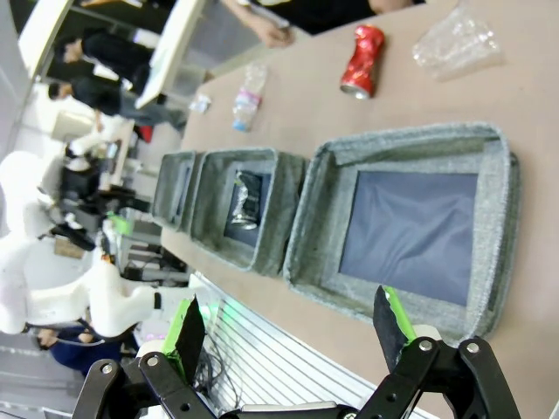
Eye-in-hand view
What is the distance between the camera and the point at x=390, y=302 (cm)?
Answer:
11.9 cm
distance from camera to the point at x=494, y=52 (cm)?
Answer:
31.8 cm
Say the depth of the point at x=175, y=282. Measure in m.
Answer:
2.595 m
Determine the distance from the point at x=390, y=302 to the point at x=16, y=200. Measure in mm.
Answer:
660 mm
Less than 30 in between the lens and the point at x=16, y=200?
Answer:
yes
